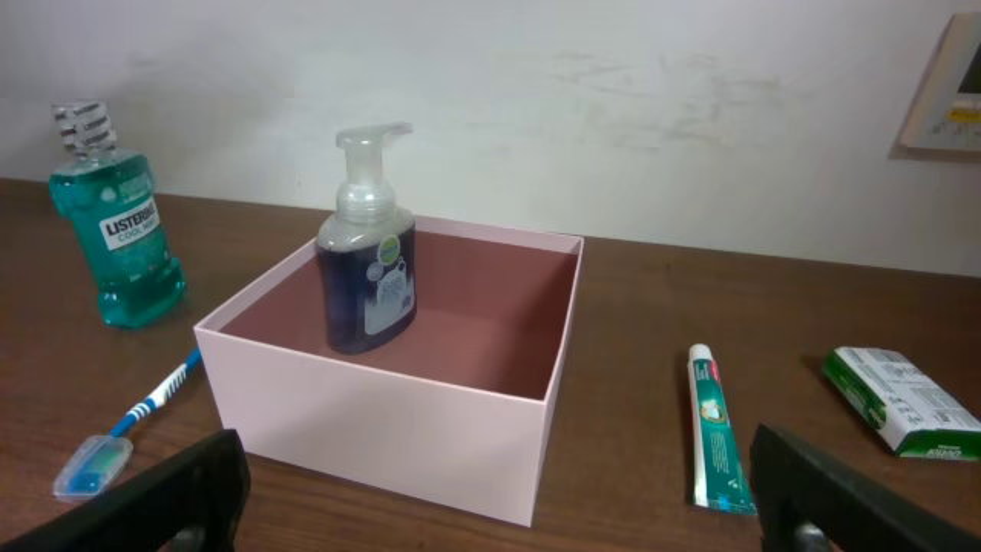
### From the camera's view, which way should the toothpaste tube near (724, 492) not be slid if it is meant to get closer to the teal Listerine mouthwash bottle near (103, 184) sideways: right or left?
Right.

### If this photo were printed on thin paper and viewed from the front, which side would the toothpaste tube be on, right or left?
Right.

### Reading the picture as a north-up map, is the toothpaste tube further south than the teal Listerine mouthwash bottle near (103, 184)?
Yes.

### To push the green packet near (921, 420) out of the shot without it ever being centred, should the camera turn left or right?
Left.

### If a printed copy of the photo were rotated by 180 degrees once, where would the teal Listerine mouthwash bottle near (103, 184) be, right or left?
Right.

